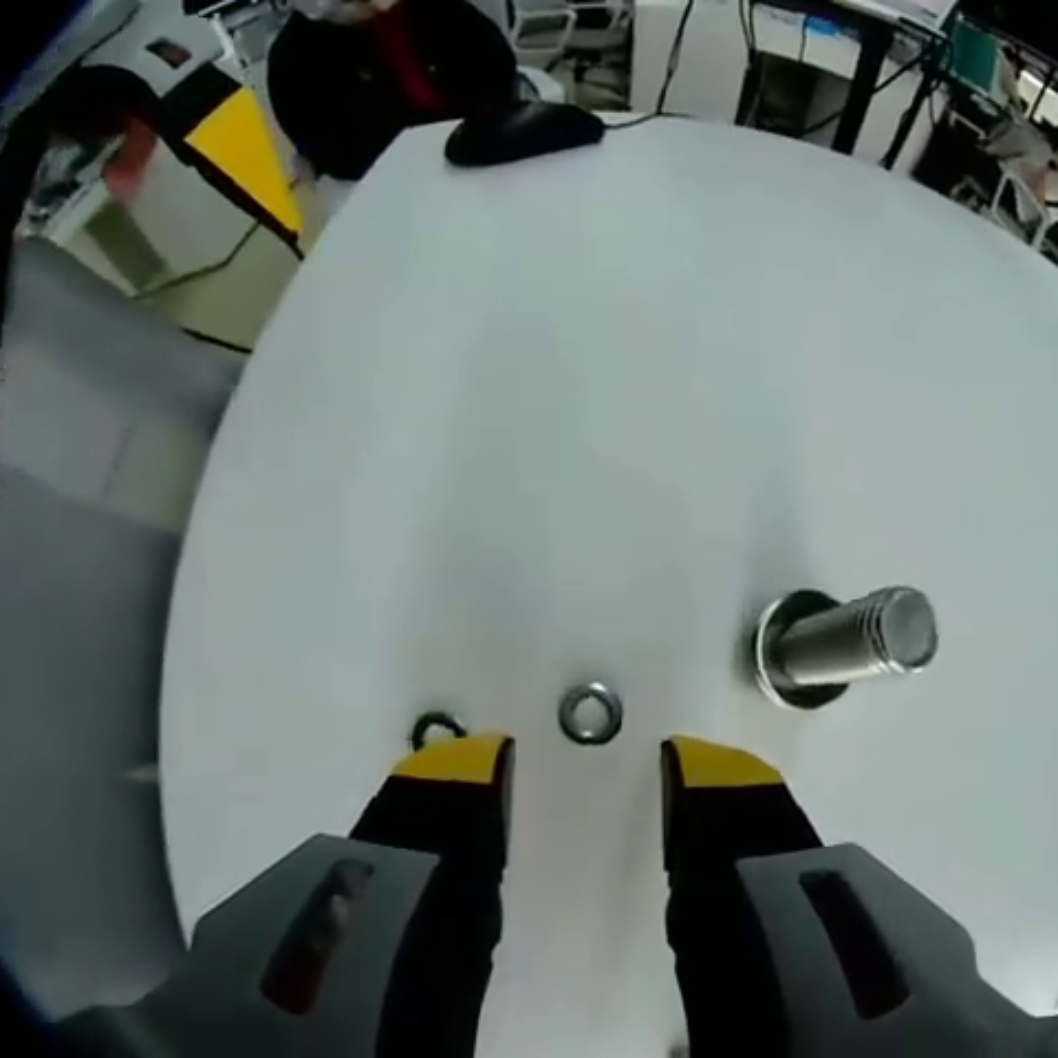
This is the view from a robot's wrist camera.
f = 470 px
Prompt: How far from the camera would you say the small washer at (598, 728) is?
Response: around 13.4 centimeters

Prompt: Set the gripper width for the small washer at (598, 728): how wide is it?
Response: around 1.9 centimeters

